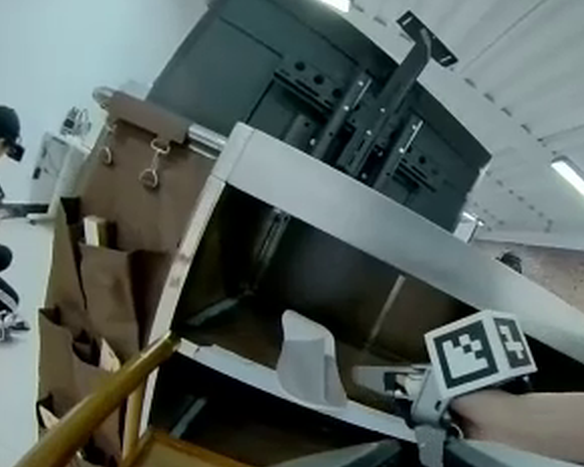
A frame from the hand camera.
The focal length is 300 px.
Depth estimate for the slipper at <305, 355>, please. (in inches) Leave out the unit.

19.2

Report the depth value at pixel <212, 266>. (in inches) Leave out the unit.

21.8

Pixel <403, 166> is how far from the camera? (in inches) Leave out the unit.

40.4

